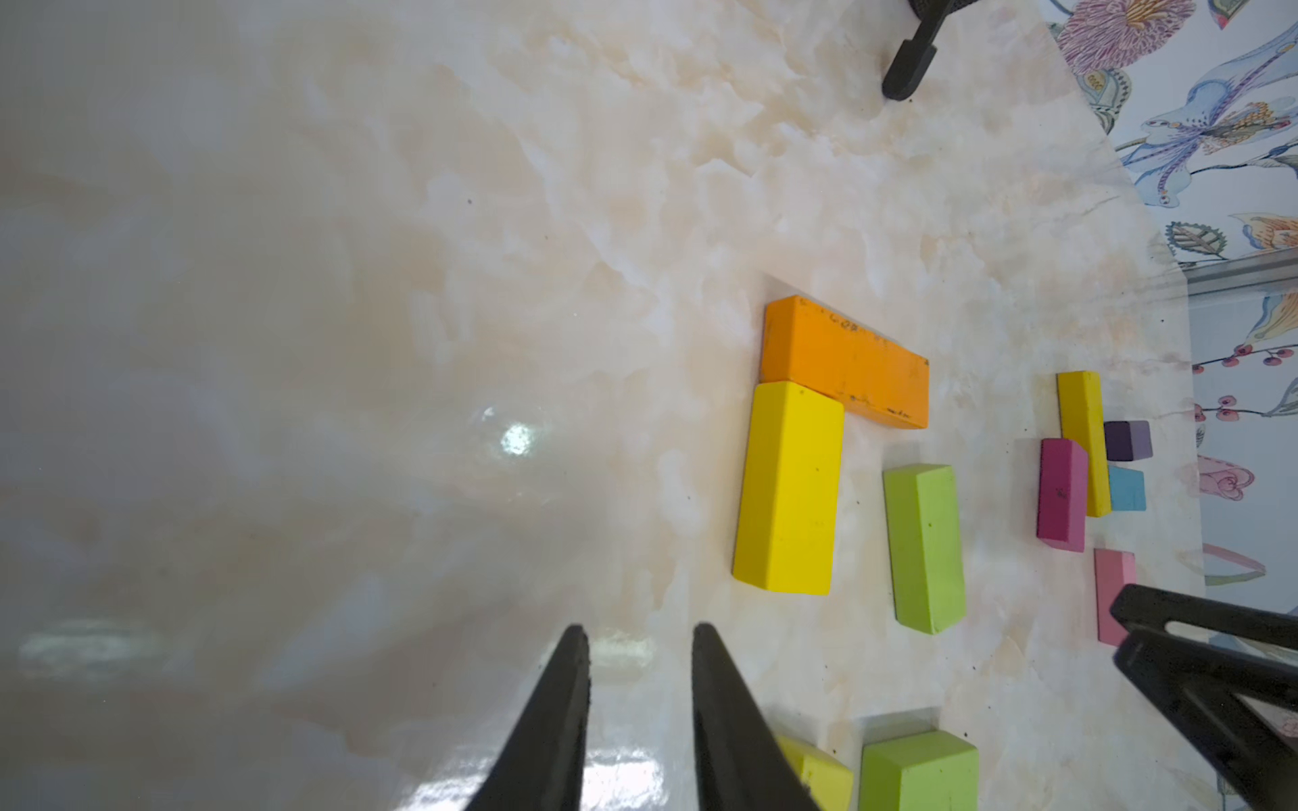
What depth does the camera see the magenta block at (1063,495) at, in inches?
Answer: About 11 in from the camera.
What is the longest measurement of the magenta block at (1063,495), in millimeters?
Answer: Around 63 mm long.
